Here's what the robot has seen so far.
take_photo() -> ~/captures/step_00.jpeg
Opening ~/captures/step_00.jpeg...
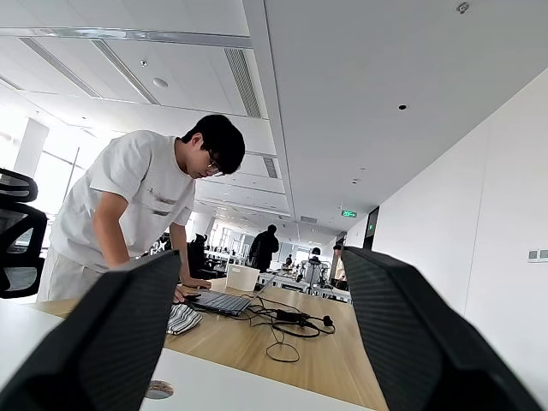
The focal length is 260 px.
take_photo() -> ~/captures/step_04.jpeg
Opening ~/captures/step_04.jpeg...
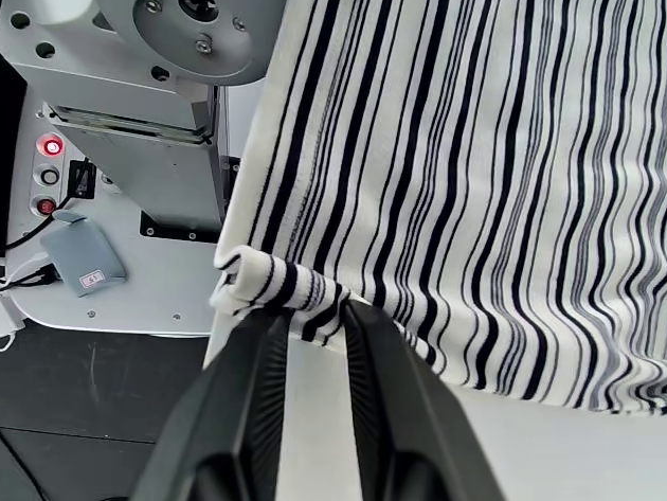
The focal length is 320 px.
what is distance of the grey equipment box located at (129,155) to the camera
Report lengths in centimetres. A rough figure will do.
24cm.
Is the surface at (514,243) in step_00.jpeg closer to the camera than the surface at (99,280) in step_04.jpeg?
No.
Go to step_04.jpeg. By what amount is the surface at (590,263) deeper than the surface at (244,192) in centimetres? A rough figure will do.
4cm.
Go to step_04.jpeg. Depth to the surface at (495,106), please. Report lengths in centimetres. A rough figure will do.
15cm.
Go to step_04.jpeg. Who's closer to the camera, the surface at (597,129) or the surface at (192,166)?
The surface at (597,129).
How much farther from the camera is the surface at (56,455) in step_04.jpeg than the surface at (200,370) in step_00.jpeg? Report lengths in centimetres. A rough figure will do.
28cm.
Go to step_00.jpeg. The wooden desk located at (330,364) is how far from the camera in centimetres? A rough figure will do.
61cm.
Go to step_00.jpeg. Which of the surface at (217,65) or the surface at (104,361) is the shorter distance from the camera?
The surface at (104,361).
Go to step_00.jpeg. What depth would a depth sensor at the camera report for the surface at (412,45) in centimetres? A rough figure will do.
135cm.
